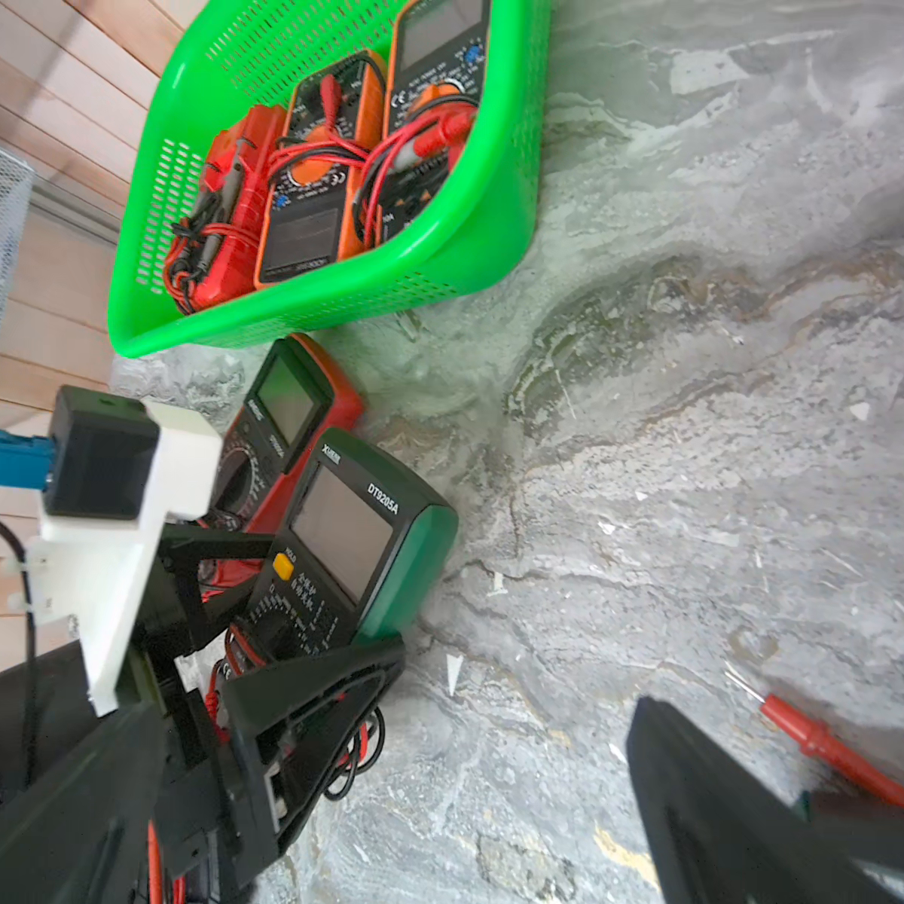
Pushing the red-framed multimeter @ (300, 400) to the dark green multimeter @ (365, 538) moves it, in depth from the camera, closer
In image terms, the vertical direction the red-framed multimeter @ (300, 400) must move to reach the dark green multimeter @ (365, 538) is down.
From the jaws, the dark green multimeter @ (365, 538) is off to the left as seen in the photo.
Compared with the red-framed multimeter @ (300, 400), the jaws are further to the right in the image.
